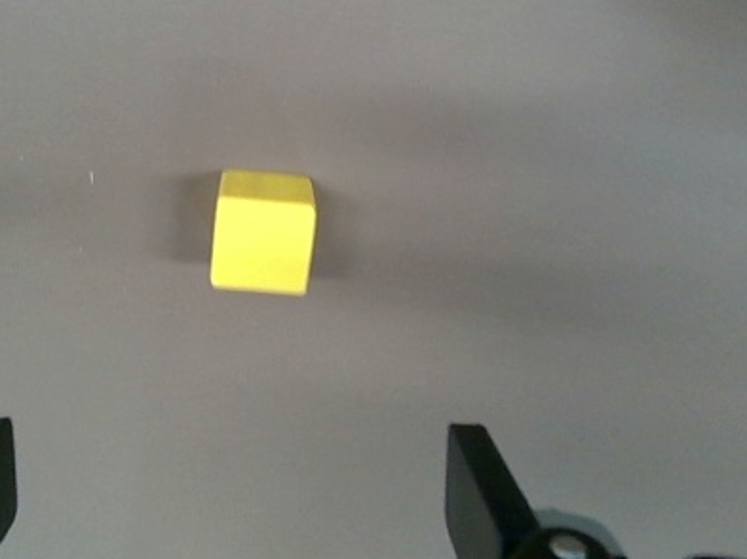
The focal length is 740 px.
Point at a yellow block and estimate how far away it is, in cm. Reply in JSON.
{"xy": [267, 210], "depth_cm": 37.0}
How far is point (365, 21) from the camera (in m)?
0.392
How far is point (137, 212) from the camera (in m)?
0.419
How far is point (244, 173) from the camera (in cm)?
41.2
